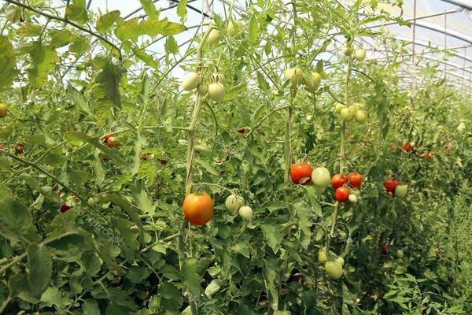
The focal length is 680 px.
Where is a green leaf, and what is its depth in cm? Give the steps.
Position in the image: (147, 28)
Edge pixels: (115, 31), (184, 26)
Apparent size = √((184 − 115)² + (31 − 26)²) = 69 px
True size ≈ 12.2 cm
Distance = focal length × true size / apparent size = 680 × 12.2 / 69 = 120.2 cm
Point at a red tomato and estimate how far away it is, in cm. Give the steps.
Position in the image: (198, 209)
Edge pixels: (195, 194), (201, 224)
Apparent size = √((201 − 195)² + (224 − 194)²) = 31 px
True size ≈ 6.9 cm
Distance = focal length × true size / apparent size = 680 × 6.9 / 31 = 151.4 cm
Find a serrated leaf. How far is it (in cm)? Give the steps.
Position in the image: (38, 268)
Edge pixels: (37, 244), (39, 295)
Apparent size = √((39 − 37)² + (295 − 244)²) = 51 px
True size ≈ 7.5 cm
Distance = focal length × true size / apparent size = 680 × 7.5 / 51 = 100.0 cm
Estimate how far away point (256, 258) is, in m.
1.884
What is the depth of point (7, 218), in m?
1.000
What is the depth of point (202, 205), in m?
1.480
